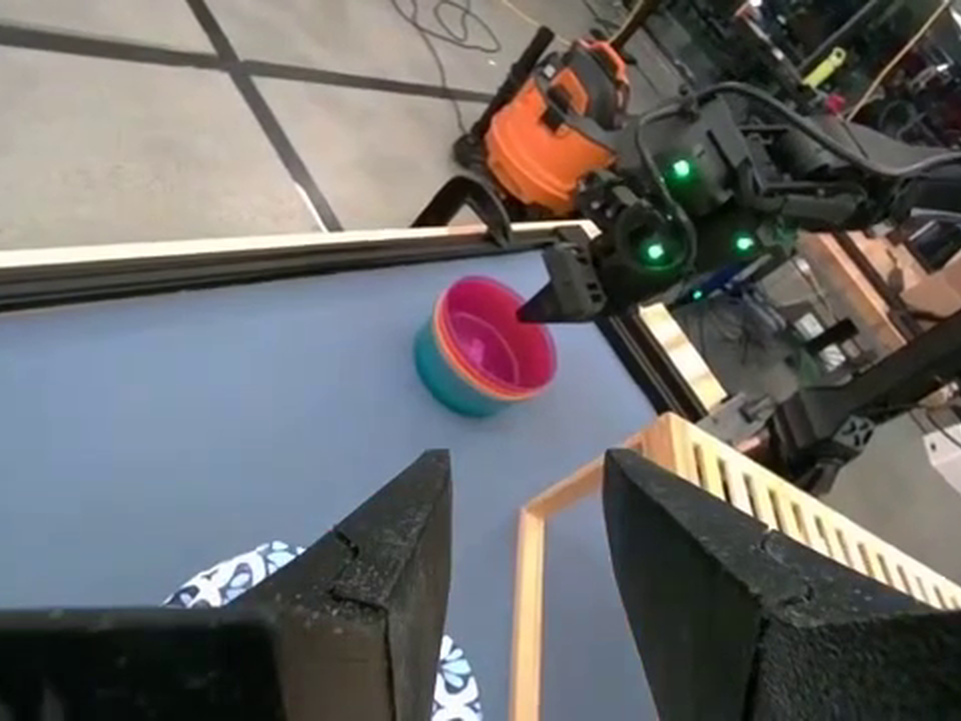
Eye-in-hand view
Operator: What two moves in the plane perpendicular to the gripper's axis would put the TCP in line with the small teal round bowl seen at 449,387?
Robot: Left 1.2 inches; down 5.9 inches.
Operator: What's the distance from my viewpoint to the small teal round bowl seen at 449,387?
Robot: 21.8 inches.
